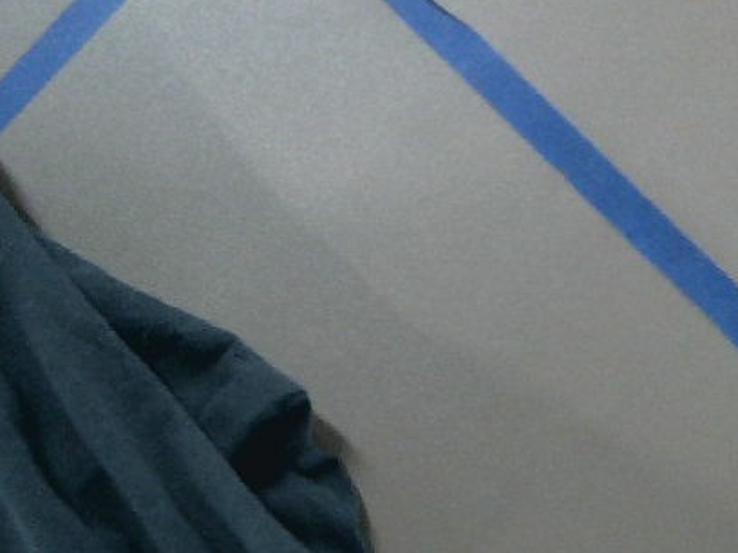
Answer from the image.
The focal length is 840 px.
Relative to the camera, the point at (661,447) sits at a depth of nineteen centimetres.
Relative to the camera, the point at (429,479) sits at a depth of nineteen centimetres.
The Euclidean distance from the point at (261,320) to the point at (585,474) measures eight centimetres.
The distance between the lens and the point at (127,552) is eighteen centimetres.
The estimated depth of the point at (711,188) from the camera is nineteen centimetres.
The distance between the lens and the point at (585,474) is nineteen centimetres.
